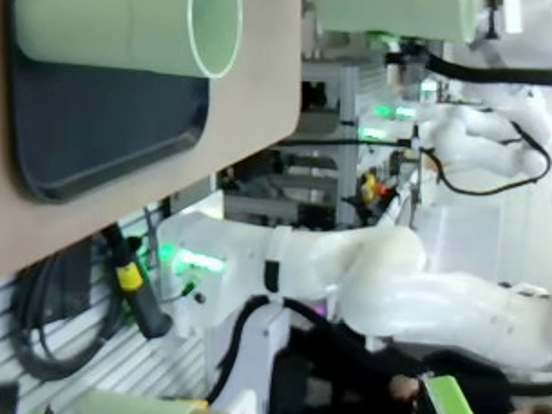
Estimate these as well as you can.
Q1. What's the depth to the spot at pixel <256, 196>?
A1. 270.9cm.

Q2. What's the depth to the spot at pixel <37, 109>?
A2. 50.2cm.

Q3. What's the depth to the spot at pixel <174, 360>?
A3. 112.1cm.

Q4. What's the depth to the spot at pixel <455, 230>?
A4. 262.5cm.

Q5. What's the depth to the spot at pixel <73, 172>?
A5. 56.2cm.

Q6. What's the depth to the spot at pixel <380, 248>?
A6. 99.2cm.

